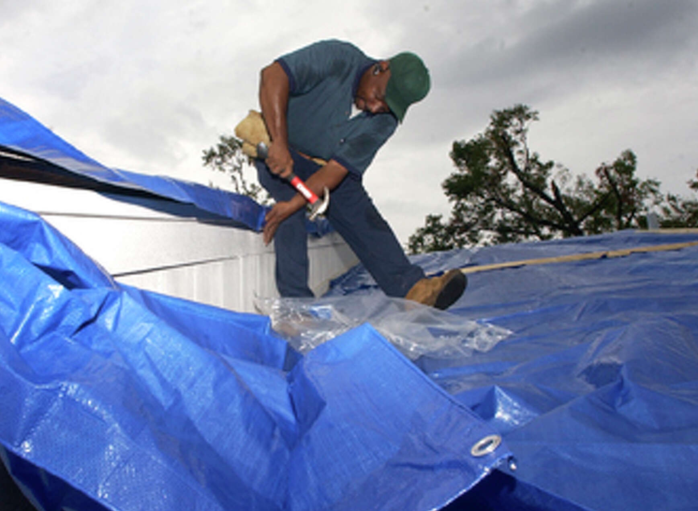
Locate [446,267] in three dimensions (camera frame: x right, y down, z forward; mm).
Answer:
(819, 105, 4575)

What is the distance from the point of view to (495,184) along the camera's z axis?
13.8 m

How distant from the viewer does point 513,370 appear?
147 cm

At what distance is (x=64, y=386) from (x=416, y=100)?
2209 millimetres

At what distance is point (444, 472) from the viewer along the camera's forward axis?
2.24 feet

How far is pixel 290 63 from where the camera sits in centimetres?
230

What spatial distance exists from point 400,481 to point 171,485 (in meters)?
0.30

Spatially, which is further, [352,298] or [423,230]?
[423,230]

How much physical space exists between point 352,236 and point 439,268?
6.61 feet

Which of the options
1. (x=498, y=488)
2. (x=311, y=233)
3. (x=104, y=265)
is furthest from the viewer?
(x=311, y=233)

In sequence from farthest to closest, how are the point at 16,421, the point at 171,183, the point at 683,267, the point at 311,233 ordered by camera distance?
the point at 311,233 → the point at 683,267 → the point at 171,183 → the point at 16,421

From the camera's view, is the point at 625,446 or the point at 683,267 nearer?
the point at 625,446

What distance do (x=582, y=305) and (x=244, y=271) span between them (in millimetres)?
1559

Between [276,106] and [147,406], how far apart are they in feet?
5.69

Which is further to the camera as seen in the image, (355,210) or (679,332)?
(355,210)

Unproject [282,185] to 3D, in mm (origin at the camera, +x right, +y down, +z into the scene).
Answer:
(-328, -341, 2622)

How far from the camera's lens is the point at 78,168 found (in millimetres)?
1176

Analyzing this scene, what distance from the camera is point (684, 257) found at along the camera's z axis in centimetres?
374

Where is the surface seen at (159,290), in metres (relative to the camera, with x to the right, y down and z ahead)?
(-0.64, 0.12, 1.78)

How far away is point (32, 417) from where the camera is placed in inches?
25.4

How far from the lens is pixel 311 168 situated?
107 inches

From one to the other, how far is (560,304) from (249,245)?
1.50m

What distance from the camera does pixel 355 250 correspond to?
2805 millimetres
